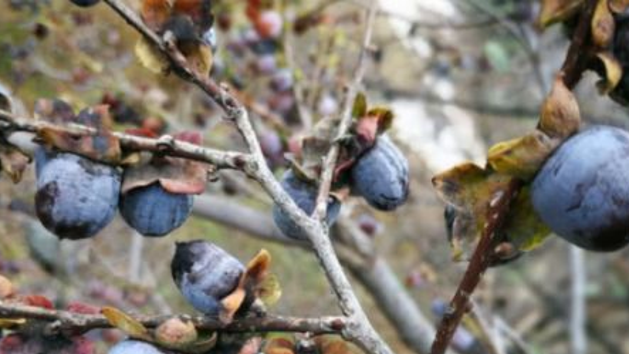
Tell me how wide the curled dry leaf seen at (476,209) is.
about 1.4cm
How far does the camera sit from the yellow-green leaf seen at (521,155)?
about 17.0cm
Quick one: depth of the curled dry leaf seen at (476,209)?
about 18.4cm
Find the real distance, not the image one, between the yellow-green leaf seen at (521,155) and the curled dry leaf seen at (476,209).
about 1.7cm
